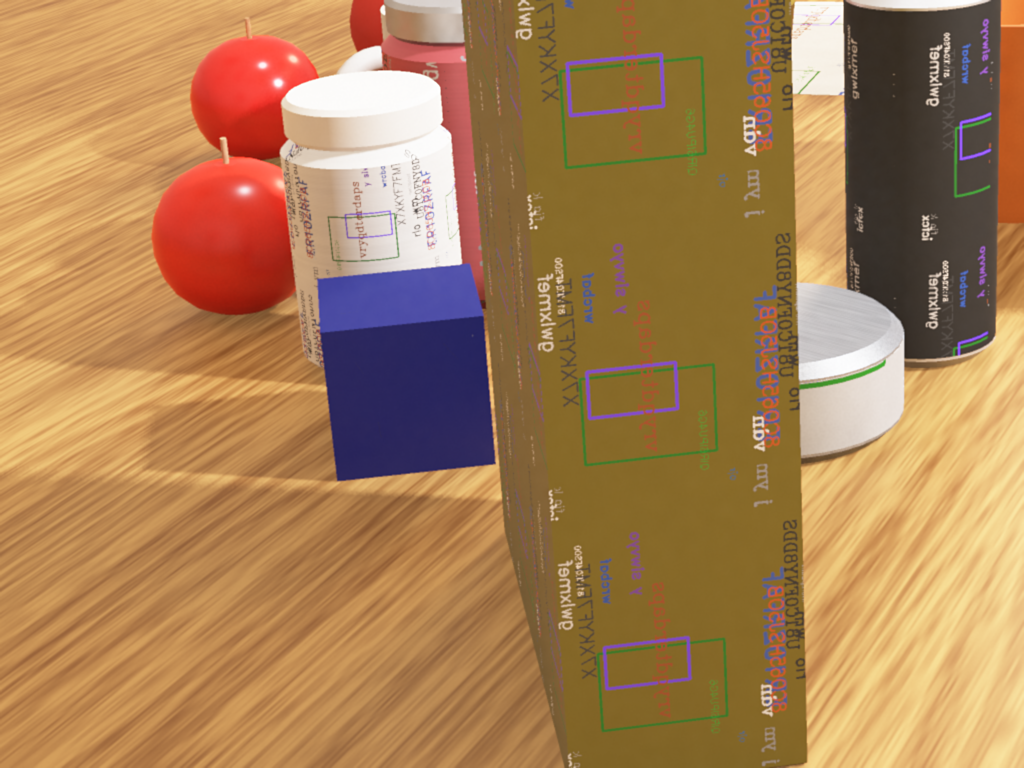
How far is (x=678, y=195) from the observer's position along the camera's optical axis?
0.462 meters

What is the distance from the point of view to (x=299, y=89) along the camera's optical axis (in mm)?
764

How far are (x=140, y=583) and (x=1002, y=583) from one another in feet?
0.835

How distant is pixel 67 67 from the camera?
127.7 cm

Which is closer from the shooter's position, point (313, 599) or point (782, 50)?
point (782, 50)

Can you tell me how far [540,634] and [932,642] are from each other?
4.24 inches

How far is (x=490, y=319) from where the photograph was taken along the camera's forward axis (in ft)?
2.005

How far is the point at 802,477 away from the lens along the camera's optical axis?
673 millimetres

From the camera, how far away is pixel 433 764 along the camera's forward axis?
21.00 inches

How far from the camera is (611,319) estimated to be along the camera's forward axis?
47.1 centimetres

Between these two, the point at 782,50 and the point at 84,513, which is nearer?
the point at 782,50

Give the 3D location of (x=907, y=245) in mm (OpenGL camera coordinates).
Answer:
(137, 48, -728)

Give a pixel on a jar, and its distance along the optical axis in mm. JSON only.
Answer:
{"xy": [365, 183], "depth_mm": 738}

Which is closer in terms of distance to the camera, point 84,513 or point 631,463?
point 631,463

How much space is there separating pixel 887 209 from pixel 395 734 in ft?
0.930

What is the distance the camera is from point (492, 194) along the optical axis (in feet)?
1.815

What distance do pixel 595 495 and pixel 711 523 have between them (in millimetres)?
29

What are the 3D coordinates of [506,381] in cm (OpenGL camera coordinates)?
(-0.2, 0.1, -57.6)
